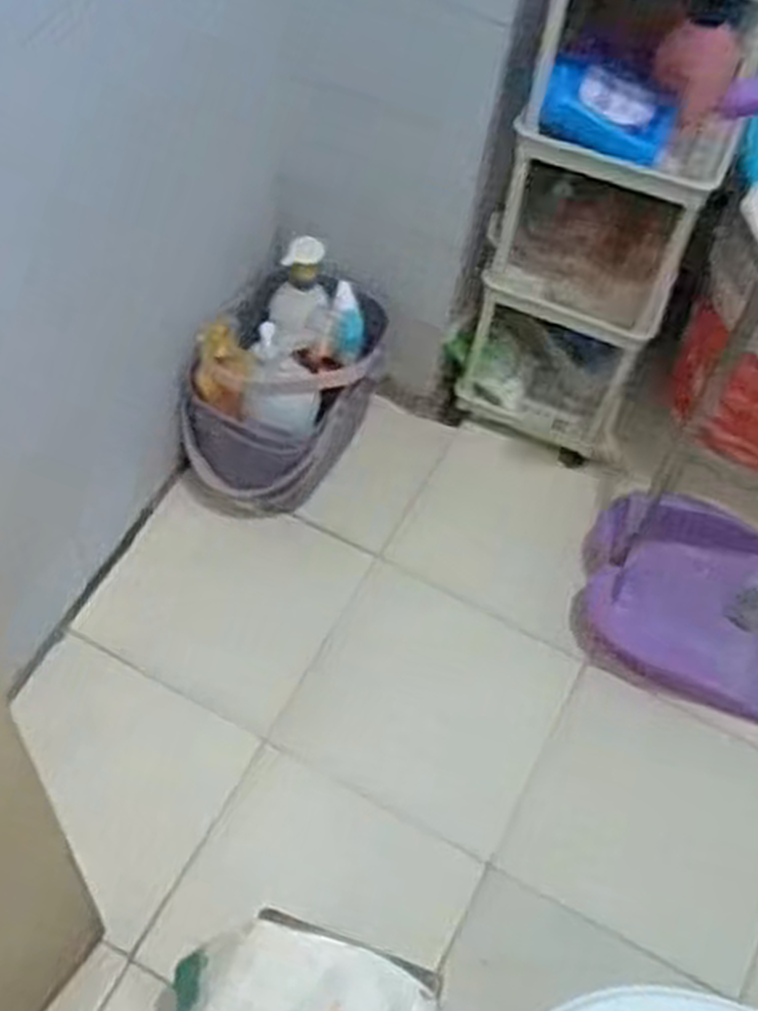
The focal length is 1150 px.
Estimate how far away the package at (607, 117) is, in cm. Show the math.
Opposite edges: (546, 85), (675, 130)
Real span ≈ 13.7 cm
Span in the image = √((675 − 546)² + (130 − 85)²) = 137 px
Distance from the camera = focal length × real span ÷ span in the image = 1150 × 13.7 ÷ 137 = 115.0 cm
